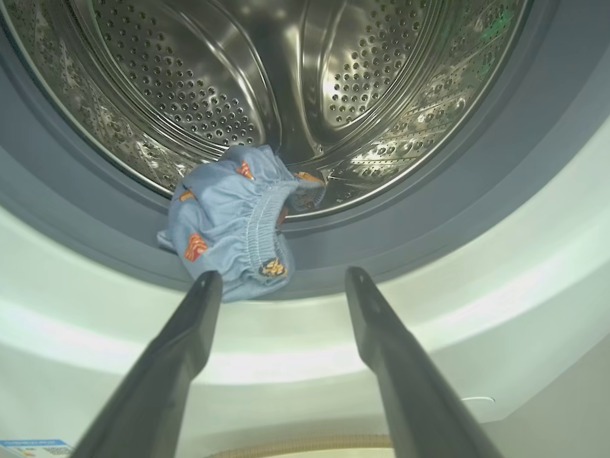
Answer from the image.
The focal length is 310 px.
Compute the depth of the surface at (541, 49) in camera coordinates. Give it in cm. Looks like 15.8 cm.
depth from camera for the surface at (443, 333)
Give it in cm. I'd say 22.8 cm.
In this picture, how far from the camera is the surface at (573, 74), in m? It's roughly 0.147 m from the lens.
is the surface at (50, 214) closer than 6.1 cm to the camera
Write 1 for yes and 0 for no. 0
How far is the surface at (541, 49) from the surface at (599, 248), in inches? Best guess: 4.7 in.
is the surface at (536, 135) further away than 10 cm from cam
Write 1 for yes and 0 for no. 1
